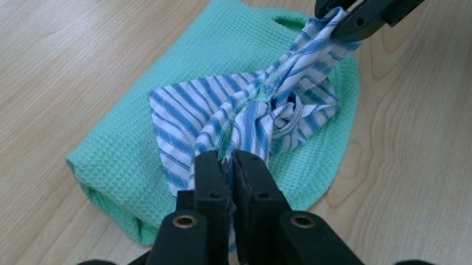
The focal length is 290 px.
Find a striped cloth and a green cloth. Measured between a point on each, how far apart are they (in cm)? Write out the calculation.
Striped cloth: pixel (253, 112), depth: about 13.2 cm
Green cloth: pixel (240, 35), depth: about 19.2 cm
Gap across the image: about 6.0 cm
Depth gap = 19.2 - 13.2 = 6.0 cm
Total distance = sqrt(gap across the image^2 + depth gap^2) = sqrt(6.0^2 + 6.0^2) = 8.5 cm
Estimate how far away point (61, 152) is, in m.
0.17
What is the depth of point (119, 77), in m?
0.20
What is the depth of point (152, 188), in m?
0.13
